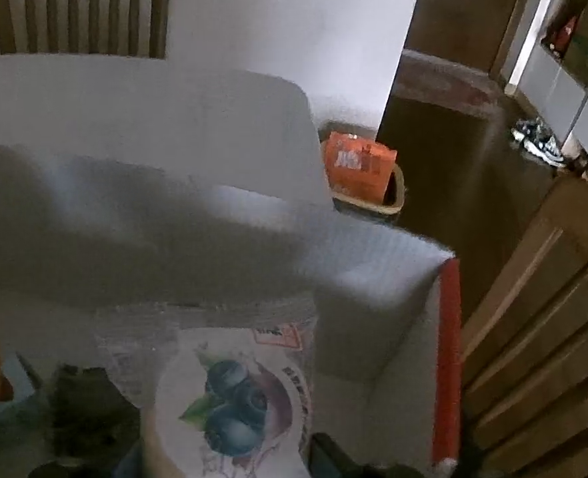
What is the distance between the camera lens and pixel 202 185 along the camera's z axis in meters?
0.207

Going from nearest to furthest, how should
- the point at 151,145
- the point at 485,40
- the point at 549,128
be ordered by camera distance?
the point at 151,145 < the point at 549,128 < the point at 485,40

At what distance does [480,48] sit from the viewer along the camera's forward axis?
109.45 inches

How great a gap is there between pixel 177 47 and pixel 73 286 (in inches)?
41.58

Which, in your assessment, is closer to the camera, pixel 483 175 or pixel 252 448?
pixel 252 448

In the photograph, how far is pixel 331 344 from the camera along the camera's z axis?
0.847 feet

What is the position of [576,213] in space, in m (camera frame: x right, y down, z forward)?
(0.326, -0.042, 0.509)

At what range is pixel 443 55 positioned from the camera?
281.9 cm

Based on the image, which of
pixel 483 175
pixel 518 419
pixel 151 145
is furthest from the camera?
pixel 483 175

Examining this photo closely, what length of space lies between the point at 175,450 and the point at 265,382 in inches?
1.22

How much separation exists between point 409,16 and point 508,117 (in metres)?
1.684

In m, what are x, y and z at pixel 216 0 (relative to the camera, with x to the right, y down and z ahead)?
(-0.165, -0.581, 1.092)

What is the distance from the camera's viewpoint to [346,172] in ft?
3.957

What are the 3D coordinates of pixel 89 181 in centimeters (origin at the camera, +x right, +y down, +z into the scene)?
(-9.2, -2.9, 21.4)

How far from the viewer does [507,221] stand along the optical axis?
73.03 inches

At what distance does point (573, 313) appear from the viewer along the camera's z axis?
51.5 cm

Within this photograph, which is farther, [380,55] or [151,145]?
[380,55]

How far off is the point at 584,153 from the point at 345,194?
5.528ft

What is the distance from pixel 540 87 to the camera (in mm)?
2478

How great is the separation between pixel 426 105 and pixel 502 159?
46.7 centimetres

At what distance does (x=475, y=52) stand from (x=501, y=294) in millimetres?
2655

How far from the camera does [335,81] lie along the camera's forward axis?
1.255m

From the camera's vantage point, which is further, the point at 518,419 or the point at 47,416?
the point at 518,419
